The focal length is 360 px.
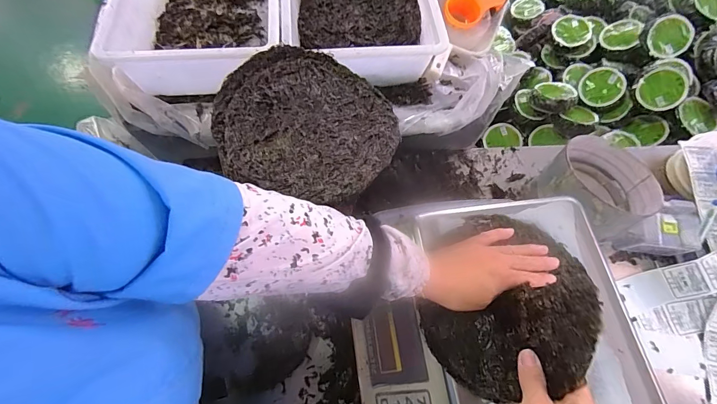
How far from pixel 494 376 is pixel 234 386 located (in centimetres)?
47.2

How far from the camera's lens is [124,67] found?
571mm

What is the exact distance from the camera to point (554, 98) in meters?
1.45

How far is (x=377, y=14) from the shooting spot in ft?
2.39

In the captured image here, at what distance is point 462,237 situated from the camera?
1.466ft

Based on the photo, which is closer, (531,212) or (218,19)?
(531,212)

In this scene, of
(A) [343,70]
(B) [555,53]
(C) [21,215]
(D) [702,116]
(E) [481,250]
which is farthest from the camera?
(B) [555,53]

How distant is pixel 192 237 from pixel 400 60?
0.52 meters

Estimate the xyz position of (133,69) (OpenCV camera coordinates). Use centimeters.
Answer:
(-36.4, -21.4, 57.4)

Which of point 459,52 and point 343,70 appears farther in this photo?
point 459,52

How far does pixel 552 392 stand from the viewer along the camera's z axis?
0.33 m

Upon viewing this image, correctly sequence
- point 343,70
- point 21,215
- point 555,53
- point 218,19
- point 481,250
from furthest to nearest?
1. point 555,53
2. point 218,19
3. point 343,70
4. point 481,250
5. point 21,215

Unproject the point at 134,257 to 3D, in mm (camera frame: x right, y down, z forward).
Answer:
(-126, 31, 202)

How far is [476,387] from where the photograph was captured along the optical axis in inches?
15.21

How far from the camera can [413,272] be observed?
1.119 feet

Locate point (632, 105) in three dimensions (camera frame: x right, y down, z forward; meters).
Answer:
(1.127, -0.399, 1.489)

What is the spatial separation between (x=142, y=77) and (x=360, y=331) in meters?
0.54

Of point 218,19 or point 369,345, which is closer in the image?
point 369,345

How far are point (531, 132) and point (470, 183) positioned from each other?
3.133 feet

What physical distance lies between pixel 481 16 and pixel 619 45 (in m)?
1.24

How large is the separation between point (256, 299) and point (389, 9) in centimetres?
63.9

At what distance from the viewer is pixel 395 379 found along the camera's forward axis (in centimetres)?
45.9

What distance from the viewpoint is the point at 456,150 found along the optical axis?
85.6 cm
